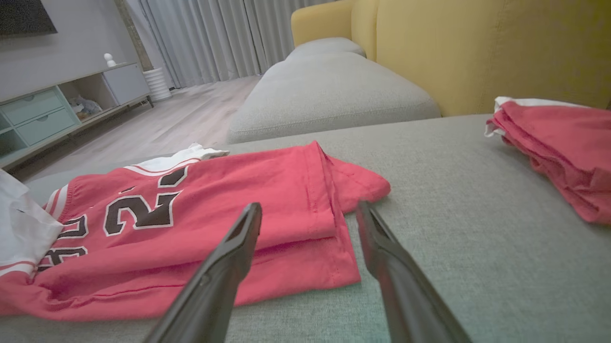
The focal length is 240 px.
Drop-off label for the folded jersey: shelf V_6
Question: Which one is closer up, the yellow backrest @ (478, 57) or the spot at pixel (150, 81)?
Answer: The yellow backrest @ (478, 57).

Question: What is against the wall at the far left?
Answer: It is a low cabinet with light green drawer fronts and an open shelf.

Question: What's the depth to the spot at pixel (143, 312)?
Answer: 14.9 cm.

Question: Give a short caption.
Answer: Gripper over a red jersey on a sofa

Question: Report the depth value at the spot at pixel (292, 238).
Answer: 16.2 cm.

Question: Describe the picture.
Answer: A gripper's two dark fingers reach toward a red jersey with black and white lettering on a grey-green sofa, with another red cloth at the right and a curtained room behind.

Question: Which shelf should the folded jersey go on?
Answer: The folded jersey should go on shelf V_6.

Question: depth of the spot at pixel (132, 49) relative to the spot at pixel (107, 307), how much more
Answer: 264.1 cm.

